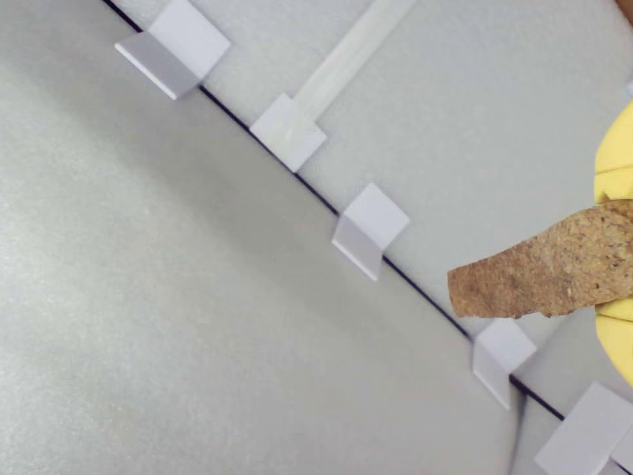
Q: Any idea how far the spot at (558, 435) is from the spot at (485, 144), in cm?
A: Somewhere around 37 cm.
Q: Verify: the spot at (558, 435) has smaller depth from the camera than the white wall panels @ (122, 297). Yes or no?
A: No
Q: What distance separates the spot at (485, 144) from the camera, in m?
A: That's 0.64 m.
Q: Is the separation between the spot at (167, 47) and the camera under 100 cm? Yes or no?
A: Yes
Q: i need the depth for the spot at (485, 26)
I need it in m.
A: About 0.61 m from the camera.
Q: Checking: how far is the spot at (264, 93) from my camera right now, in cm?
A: 57 cm, roughly.
